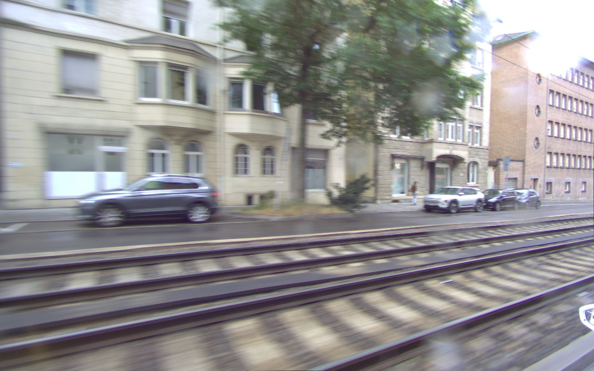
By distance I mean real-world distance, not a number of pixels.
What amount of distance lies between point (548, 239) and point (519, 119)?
29.2 metres

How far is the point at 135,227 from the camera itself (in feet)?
30.8

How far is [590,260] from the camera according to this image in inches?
274

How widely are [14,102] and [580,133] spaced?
5635 cm

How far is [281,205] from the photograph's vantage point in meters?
13.4

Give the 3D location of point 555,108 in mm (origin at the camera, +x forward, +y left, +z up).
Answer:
(35669, -30018, 8917)

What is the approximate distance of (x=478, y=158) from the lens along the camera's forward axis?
27.9 metres

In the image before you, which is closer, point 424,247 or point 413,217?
point 424,247

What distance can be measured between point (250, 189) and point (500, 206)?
17.8m

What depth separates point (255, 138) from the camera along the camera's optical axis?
54.2 ft

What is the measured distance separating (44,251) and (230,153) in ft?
28.7

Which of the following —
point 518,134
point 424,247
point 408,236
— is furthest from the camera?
point 518,134

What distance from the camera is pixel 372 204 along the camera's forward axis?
1999 centimetres

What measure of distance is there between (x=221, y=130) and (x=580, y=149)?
156ft

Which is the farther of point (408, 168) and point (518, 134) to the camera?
point (518, 134)

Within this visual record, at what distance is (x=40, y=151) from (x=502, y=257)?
52.1ft

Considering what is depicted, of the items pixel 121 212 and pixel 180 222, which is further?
pixel 180 222

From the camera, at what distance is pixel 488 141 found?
3481 centimetres

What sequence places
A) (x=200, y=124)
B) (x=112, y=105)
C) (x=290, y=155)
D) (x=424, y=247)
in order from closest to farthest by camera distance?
1. (x=424, y=247)
2. (x=112, y=105)
3. (x=200, y=124)
4. (x=290, y=155)

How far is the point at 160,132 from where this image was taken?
1426 cm

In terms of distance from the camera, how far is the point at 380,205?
19493mm

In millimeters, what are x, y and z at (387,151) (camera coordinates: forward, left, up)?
(21977, -6392, 2516)

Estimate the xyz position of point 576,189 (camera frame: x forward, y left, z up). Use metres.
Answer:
(39.63, -36.06, -0.24)
